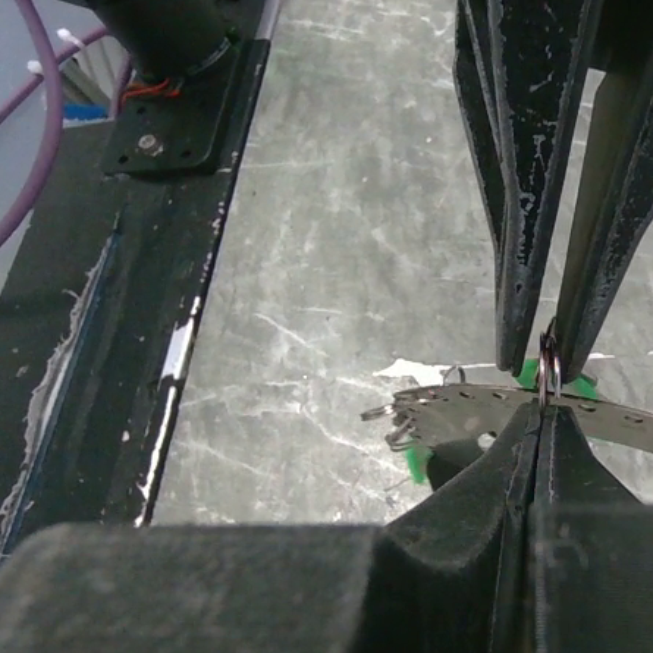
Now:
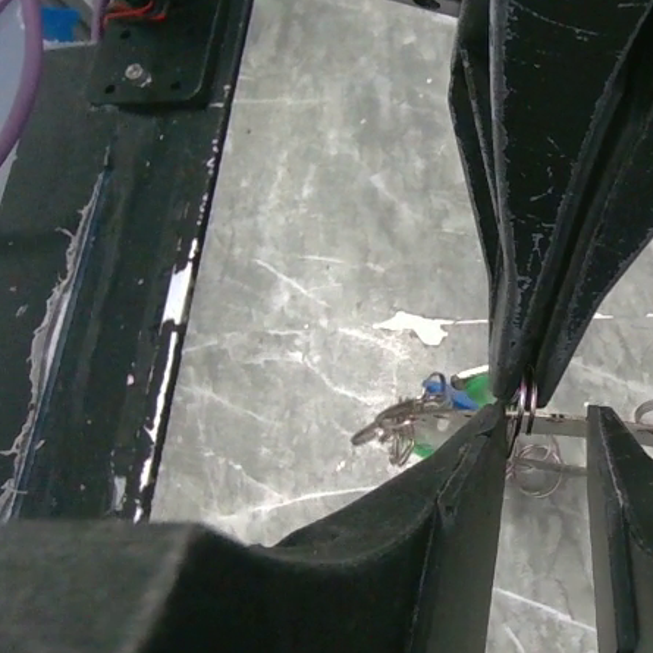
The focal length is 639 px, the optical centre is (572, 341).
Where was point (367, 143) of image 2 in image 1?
[368, 199]
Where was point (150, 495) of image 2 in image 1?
hidden
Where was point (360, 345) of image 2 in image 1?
[359, 393]
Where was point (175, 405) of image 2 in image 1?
[169, 461]
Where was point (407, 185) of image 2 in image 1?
[407, 237]
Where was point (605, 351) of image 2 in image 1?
[607, 390]
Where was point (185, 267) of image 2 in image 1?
[187, 323]
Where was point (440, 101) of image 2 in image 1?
[439, 159]
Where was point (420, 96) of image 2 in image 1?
[420, 154]
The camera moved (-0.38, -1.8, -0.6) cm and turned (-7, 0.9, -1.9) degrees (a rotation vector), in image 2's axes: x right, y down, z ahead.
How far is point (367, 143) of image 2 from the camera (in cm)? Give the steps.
Same point in image 1: (368, 199)
Lens distortion: small
Corrected for the turn = (368, 199) rotated by (7, -0.9, 1.9) degrees = (356, 106)
Parallax in y = 106 - 143 = -37 px
Pixels from centre = 106 - 341 = -235 px
Depth = (focal length * move down - pixels from centre * move ahead) / parallax = (639 * (-1.8) - (-235) * (-0.6)) / (-37) = (-1150.2 - 141) / (-37) = -1291.2 / (-37) = 34.9 cm
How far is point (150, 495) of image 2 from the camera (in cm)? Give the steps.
Same point in image 1: hidden, so can't triangulate
Depth: about 29.7 cm
